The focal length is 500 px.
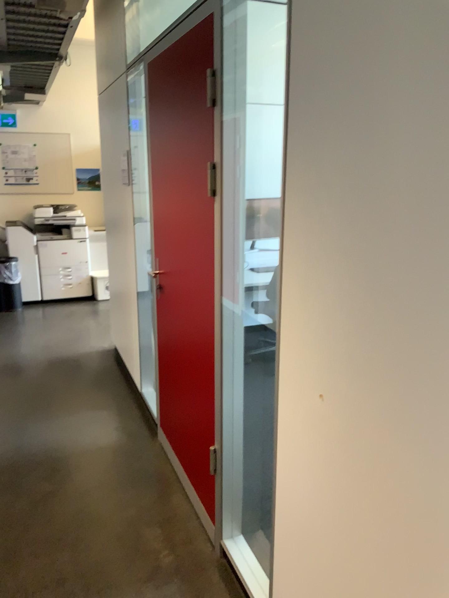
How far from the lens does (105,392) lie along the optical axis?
360cm

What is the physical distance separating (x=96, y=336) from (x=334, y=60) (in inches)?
159

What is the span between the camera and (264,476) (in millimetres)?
2650

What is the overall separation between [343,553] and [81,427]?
2.24m

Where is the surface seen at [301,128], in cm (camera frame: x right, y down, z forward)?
(19, -40, 123)

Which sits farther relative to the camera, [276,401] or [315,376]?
[276,401]

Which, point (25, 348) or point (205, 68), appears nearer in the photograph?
point (205, 68)

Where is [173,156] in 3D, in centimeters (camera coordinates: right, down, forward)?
(-23, -62, 229)

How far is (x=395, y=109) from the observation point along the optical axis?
91 centimetres

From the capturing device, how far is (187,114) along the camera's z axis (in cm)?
209

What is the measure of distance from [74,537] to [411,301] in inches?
76.6

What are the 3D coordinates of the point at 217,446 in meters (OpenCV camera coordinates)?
(-0.02, 0.62, 2.03)

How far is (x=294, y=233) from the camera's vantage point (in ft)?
4.28

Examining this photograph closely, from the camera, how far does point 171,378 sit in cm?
270

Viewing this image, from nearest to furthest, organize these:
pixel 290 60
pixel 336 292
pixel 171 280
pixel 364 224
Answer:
1. pixel 364 224
2. pixel 336 292
3. pixel 290 60
4. pixel 171 280

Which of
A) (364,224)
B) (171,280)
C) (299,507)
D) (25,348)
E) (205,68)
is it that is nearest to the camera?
(364,224)

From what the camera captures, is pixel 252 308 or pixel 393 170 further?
pixel 252 308

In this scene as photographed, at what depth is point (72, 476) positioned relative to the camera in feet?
8.59

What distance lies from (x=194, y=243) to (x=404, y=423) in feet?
4.36

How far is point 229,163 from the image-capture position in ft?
5.69

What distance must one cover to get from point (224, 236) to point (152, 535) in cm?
139

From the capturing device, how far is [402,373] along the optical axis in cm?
95

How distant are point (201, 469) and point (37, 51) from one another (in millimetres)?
2805
